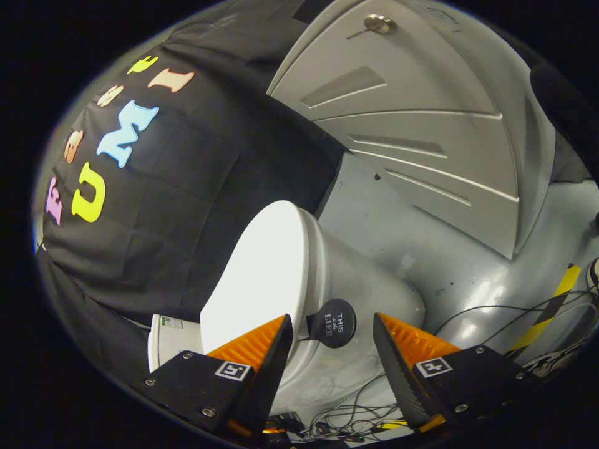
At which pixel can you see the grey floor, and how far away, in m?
(478,274), 0.309 m

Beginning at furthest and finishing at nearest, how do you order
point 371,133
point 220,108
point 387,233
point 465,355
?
1. point 220,108
2. point 387,233
3. point 371,133
4. point 465,355

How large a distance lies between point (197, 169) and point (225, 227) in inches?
13.54

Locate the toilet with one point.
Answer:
[360, 293]

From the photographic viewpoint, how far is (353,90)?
15.9cm

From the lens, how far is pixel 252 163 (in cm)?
91.2

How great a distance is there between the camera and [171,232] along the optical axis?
33.23 inches

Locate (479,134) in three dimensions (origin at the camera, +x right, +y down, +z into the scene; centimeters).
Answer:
(12.6, -8.0, 9.1)

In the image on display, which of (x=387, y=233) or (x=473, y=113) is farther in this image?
(x=387, y=233)

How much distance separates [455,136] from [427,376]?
0.627 ft

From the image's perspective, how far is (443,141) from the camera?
5.56 inches

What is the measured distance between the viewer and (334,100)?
20.9 cm

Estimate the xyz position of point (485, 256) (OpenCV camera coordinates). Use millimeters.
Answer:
(407, 79, 310)

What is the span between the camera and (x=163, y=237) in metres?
0.834

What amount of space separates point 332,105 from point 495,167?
0.215 metres

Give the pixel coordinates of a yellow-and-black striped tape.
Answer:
[547,315]

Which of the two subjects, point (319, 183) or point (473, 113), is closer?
point (473, 113)

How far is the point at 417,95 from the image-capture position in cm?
10.5

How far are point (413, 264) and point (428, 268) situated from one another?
45mm

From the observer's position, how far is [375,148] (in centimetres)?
29.6
